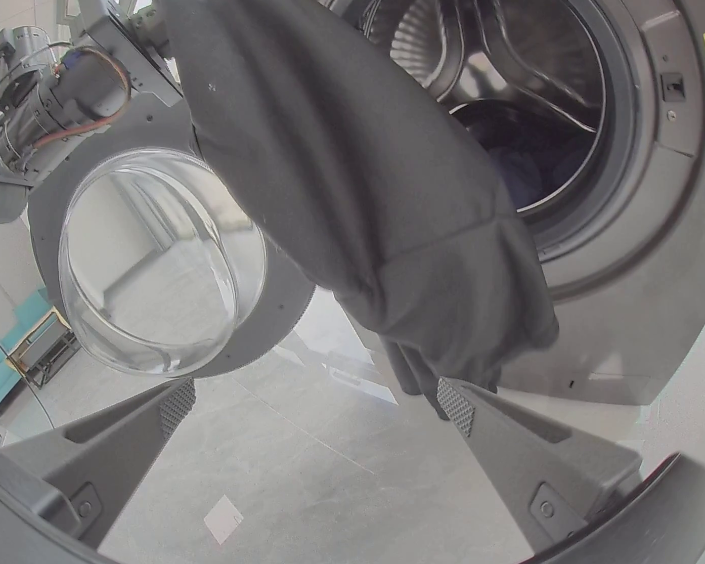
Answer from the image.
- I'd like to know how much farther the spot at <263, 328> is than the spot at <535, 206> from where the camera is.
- Roughly 106 mm farther from the camera.
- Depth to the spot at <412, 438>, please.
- About 456 mm.
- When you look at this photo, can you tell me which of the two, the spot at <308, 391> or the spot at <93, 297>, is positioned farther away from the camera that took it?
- The spot at <308, 391>.
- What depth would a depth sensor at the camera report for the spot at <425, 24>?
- It's roughly 327 mm from the lens.
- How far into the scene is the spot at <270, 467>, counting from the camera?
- The camera is 492 mm from the spot at <270, 467>.
